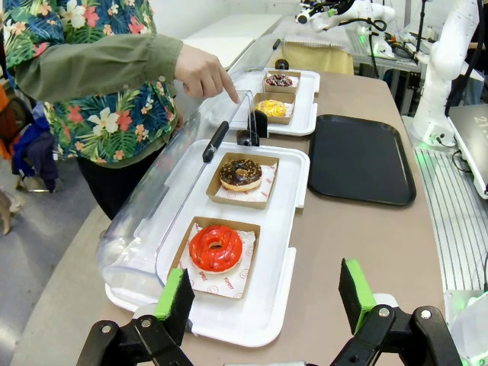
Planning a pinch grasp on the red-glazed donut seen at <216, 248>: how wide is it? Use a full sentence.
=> The true width of the red-glazed donut seen at <216, 248> is 0.091 metres.
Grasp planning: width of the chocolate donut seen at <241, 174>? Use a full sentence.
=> A grasp on the chocolate donut seen at <241, 174> requires a jaw opening of about 0.091 metres.
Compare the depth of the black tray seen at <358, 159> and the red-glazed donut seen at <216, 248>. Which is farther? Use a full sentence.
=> Given the black tray seen at <358, 159> and the red-glazed donut seen at <216, 248>, the farther one from the lens is the black tray.
